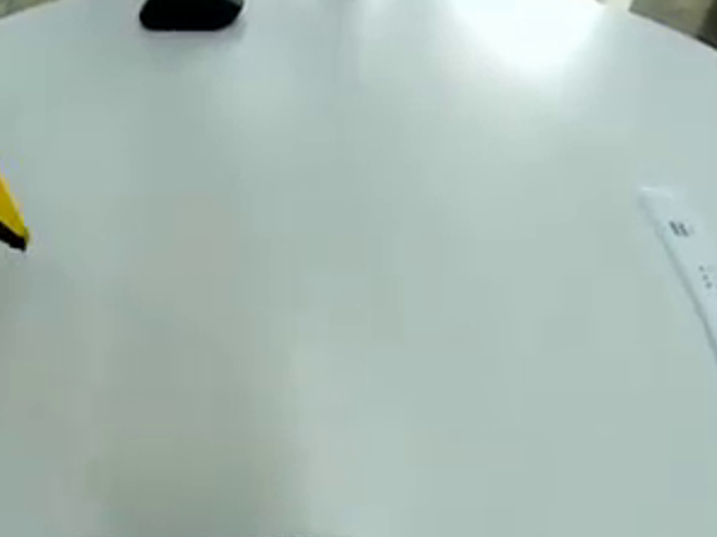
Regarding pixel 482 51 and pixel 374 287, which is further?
pixel 482 51

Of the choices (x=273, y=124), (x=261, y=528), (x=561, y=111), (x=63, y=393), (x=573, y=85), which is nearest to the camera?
(x=261, y=528)

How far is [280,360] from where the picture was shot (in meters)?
0.224

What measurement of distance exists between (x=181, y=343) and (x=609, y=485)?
0.709 ft

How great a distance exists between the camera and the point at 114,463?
18.4cm

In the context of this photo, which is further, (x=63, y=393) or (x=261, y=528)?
(x=63, y=393)

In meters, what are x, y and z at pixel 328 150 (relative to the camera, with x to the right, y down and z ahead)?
(-0.016, -0.075, 0.318)

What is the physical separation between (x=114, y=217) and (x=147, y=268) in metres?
0.047

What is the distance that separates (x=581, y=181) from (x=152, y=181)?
284 mm

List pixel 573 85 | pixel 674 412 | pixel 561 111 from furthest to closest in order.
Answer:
1. pixel 573 85
2. pixel 561 111
3. pixel 674 412

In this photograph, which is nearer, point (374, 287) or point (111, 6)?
point (374, 287)

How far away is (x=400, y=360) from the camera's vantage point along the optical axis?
0.233m

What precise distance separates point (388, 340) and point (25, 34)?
0.508m

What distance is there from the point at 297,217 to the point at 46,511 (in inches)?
7.66

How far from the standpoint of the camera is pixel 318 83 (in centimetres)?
36.8

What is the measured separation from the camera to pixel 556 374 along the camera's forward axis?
242 millimetres

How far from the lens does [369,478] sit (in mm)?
197

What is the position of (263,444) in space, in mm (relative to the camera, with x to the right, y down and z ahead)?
(-39, 72, 199)

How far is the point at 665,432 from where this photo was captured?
233 mm

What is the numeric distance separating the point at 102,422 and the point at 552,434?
0.207m

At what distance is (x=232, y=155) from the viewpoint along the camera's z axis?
307 mm

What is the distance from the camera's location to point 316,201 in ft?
0.947

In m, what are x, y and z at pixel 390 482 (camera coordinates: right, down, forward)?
(0.016, 0.086, 0.197)
